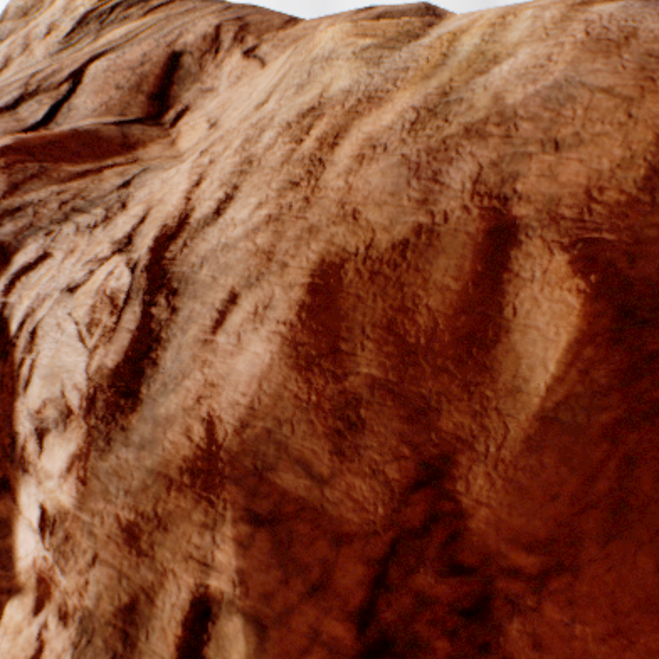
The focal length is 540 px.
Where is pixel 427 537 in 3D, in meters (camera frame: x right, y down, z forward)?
(0.70, 1.47, 3.58)

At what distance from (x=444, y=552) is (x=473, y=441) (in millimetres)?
812

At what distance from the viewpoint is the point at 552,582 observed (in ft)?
10.9

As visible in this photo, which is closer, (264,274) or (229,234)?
(264,274)

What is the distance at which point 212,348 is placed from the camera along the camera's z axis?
4.48 meters

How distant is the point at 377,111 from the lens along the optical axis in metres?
4.92

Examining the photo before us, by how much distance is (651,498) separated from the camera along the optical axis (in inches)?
125

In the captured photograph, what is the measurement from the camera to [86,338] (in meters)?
5.22

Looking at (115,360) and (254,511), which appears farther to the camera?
(115,360)

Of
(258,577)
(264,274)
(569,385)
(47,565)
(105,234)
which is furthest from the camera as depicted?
(105,234)

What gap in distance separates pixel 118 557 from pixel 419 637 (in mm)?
2540

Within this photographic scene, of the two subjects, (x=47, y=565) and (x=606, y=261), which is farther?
(x=47, y=565)

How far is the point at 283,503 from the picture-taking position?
12.9 ft

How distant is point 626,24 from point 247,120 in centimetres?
380

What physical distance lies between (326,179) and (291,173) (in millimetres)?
426

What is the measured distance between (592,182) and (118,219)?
16.6 feet

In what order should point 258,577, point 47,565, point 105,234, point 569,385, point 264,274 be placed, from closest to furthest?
point 569,385 → point 258,577 → point 264,274 → point 47,565 → point 105,234

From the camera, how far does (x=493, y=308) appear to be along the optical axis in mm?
3683

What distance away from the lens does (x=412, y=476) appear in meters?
3.66

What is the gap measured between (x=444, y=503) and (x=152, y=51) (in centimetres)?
1001

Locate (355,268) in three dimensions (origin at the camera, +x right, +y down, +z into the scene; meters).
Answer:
(0.21, -0.43, 4.10)

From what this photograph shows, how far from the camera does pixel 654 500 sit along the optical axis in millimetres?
3173

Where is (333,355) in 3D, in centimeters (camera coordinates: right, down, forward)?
(5, 21, 398)
